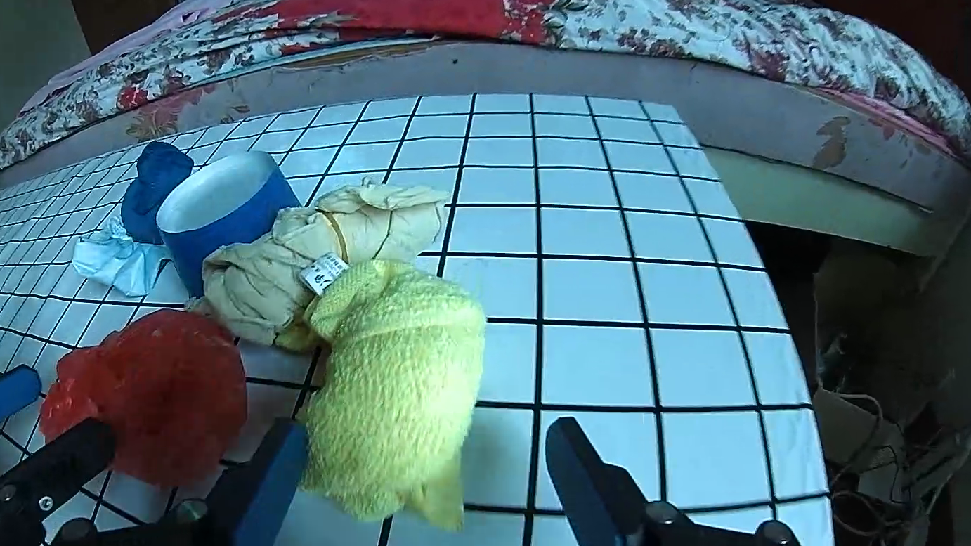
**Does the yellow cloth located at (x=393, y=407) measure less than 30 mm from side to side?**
no

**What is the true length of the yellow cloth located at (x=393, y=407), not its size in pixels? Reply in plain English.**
It's 80 mm long.

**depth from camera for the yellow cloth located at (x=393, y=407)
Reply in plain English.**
It's about 111 mm away.

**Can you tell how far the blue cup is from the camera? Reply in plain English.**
It's 190 mm away.

